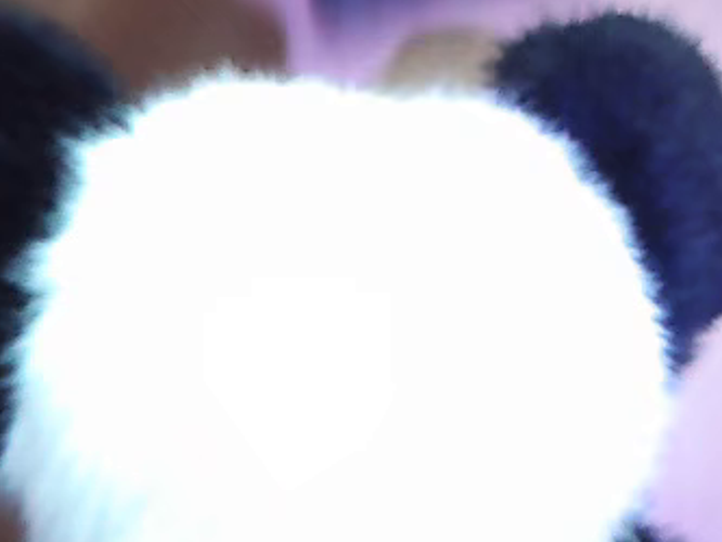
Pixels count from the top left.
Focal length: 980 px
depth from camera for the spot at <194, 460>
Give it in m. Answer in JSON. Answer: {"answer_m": 0.075}
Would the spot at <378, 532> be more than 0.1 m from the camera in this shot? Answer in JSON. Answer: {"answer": false}
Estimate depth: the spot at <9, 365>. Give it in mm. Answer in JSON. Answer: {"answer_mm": 81}
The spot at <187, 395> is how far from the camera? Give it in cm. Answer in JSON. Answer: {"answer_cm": 7.7}
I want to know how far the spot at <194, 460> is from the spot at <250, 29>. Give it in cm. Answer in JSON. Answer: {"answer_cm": 18.0}
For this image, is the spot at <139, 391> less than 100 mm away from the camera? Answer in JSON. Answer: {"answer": true}
